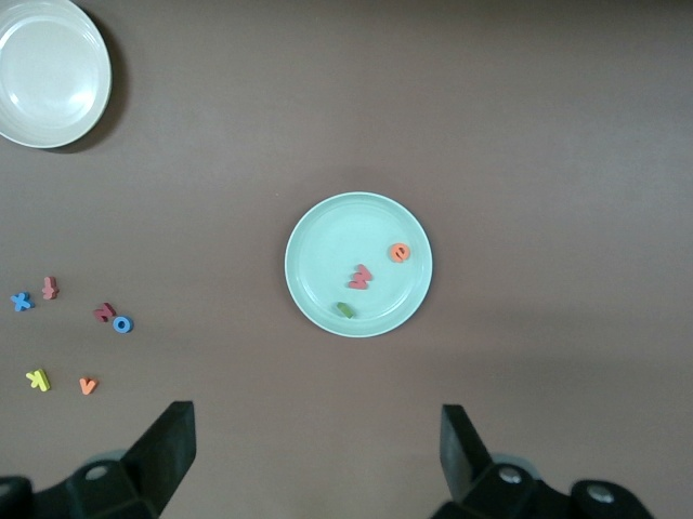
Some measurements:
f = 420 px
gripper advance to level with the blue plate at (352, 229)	424 millimetres
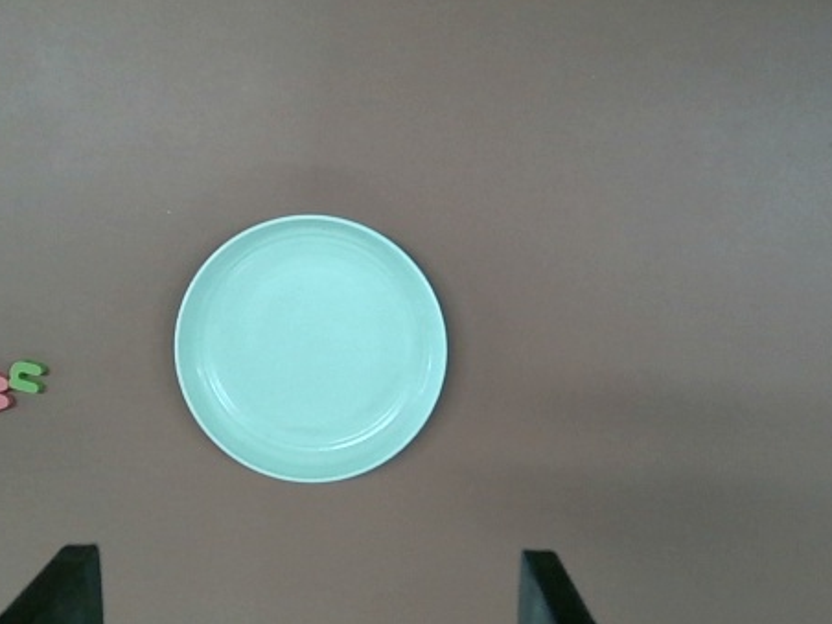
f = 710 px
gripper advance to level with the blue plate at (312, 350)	377 millimetres
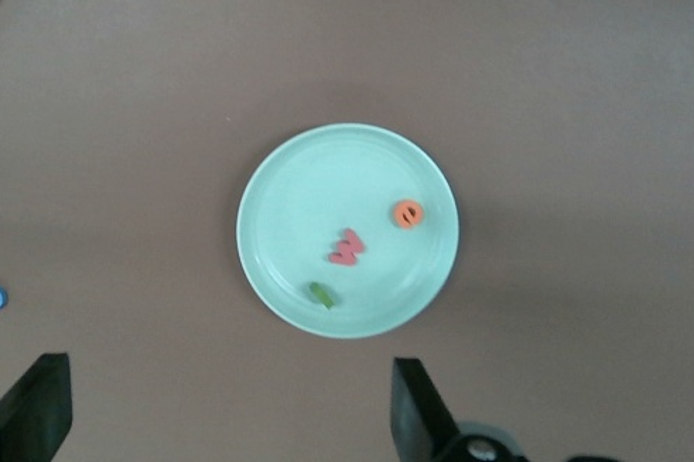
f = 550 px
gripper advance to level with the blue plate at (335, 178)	345 millimetres
